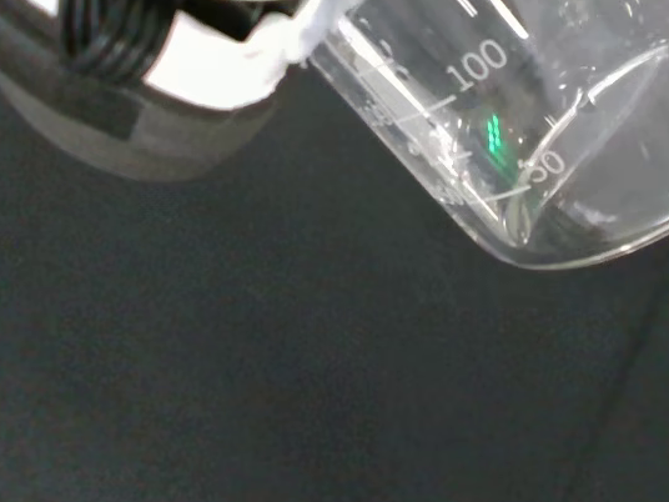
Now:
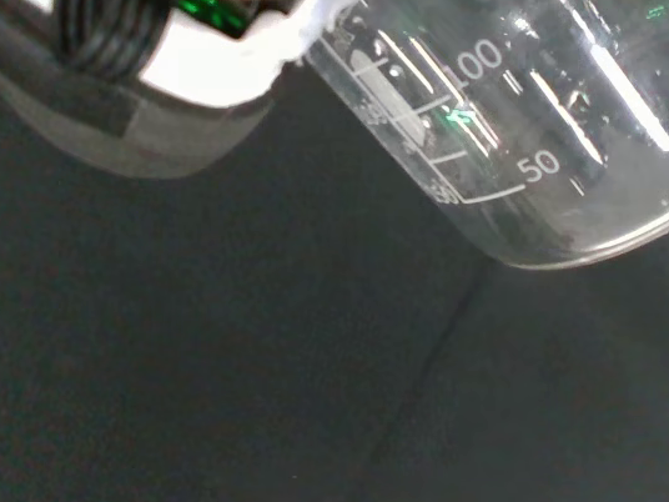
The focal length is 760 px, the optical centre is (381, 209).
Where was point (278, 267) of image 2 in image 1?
[384, 324]
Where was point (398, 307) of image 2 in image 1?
[529, 365]
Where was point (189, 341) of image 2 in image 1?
[296, 404]
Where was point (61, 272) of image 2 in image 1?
[165, 336]
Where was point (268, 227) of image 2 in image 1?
[369, 283]
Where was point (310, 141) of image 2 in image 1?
[404, 193]
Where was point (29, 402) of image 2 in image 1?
[139, 467]
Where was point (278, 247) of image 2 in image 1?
[382, 303]
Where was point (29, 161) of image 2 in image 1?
[132, 232]
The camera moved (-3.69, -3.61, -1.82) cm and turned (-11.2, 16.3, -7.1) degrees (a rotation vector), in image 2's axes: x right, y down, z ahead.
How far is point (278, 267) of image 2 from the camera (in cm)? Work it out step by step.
Same point in image 1: (384, 324)
Lens distortion: small
Without the rotation = (384, 324) rotated by (11.2, -16.3, 7.1) degrees = (157, 161)
Disparity in x = 157 - 278 = -121 px
Pixels from centre = 157 - 381 = -224 px
Depth = (focal length × move right - pixels from centre × move ahead) / disparity = (760 × (-3.69) - (-224) × (-1.82)) / (-121) = (-2804.4 - 407.68) / (-121) = -3212.08 / (-121) = 26.5 cm
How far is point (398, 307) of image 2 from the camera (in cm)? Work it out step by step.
Same point in image 1: (529, 365)
Lens distortion: small
Without the rotation = (529, 365) rotated by (11.2, -16.3, 7.1) degrees = (299, 216)
Disparity in x = 299 - 398 = -99 px
Pixels from centre = 299 - 381 = -82 px
Depth = (focal length × move right - pixels from centre × move ahead) / disparity = (760 × (-3.69) - (-82) × (-1.82)) / (-99) = (-2804.4 - 149.24) / (-99) = -2953.64 / (-99) = 29.8 cm
